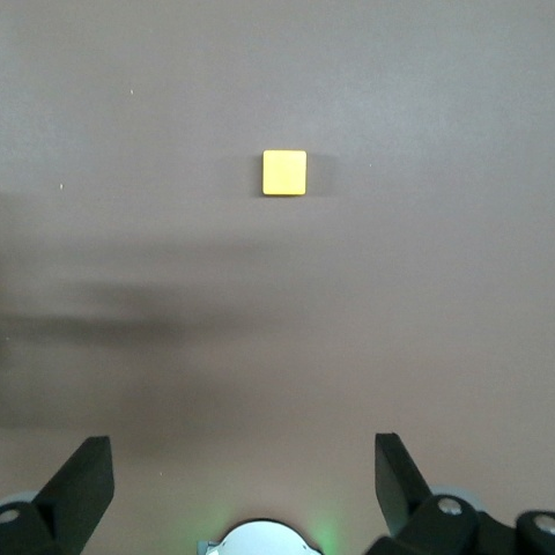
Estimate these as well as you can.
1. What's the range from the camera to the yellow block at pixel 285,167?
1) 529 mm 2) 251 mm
1)
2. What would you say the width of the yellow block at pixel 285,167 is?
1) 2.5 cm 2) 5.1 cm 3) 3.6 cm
2)
